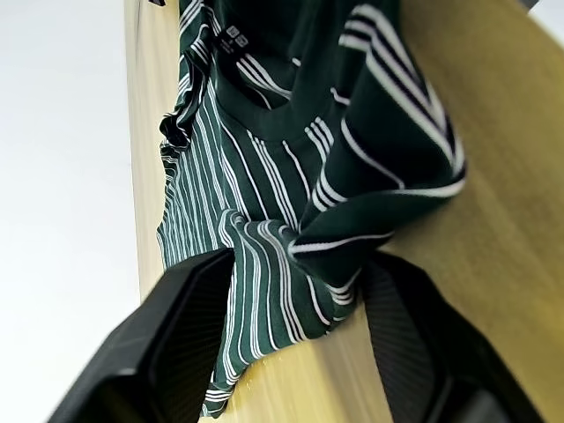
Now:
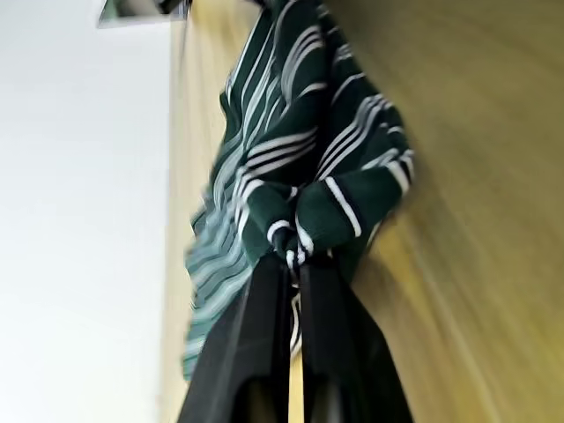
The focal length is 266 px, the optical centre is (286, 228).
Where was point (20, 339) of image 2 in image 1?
[4, 346]
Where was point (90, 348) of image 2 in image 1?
[74, 348]
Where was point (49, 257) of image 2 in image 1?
[22, 265]
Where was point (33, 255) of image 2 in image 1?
[5, 264]
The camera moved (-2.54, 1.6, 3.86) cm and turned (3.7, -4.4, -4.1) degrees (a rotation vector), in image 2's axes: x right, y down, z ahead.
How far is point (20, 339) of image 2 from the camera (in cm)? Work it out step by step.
Match in image 1: (4, 346)
Lens distortion: too large to triangulate
Depth ≈ 51.5 cm
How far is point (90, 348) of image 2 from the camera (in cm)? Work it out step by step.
Match in image 1: (74, 348)
Lens distortion: small
Without the rotation = (74, 348) rotated by (-3.7, 4.4, 4.1) degrees = (92, 347)
Parallax in x = 92 - 90 = 2 px, too small to triangulate
Depth ≈ 55.1 cm
